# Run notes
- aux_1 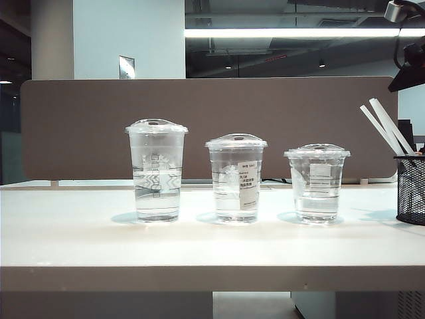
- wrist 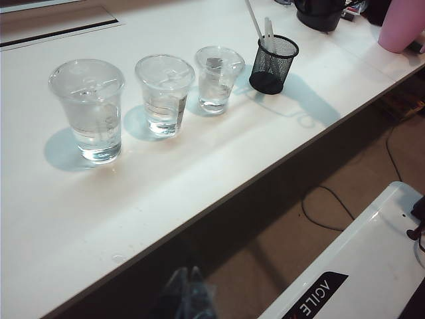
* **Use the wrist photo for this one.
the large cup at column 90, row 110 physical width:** 82 mm.
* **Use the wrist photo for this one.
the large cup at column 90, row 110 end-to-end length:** 159 mm.
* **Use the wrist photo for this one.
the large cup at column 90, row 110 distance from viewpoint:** 405 mm.
